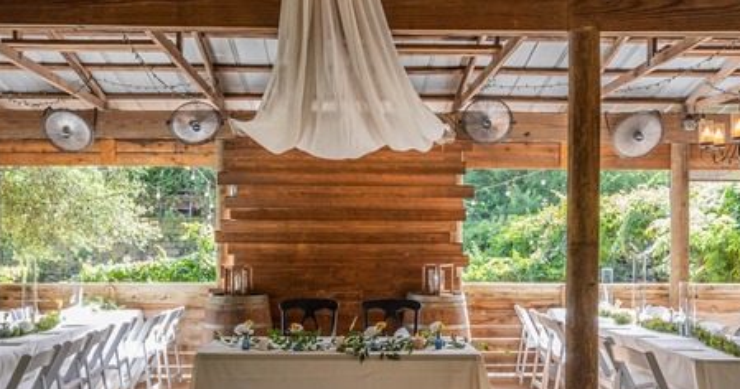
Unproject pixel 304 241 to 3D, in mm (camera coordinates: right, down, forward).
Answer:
(-765, 551, 7564)

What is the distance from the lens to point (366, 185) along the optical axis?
25.2 ft

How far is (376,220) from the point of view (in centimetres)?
759

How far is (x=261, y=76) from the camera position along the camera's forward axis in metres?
7.52

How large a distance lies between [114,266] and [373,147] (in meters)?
10.0

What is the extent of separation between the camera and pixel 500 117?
7433 millimetres

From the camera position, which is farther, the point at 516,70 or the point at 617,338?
the point at 516,70

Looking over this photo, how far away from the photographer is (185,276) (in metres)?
11.4

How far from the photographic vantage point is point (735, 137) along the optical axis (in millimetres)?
5894

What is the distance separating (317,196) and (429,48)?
2.20 m

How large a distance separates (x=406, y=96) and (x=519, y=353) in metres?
4.79

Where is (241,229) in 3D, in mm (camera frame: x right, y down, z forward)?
(-1484, 417, 7541)

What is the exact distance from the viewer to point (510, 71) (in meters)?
7.22

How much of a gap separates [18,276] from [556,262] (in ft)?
33.8

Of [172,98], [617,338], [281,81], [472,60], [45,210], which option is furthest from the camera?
[45,210]

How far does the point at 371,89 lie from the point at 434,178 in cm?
407

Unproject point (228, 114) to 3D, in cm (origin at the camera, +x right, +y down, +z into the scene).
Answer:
(-165, -91, 771)

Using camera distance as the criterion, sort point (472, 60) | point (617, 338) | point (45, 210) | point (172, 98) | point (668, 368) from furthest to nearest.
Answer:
point (45, 210) → point (172, 98) → point (472, 60) → point (617, 338) → point (668, 368)

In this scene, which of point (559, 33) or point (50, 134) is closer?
point (559, 33)

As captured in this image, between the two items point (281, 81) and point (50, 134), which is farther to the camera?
point (50, 134)

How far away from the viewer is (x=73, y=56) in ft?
21.9

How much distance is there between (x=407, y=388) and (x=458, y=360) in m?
0.38

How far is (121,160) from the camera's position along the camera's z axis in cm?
849
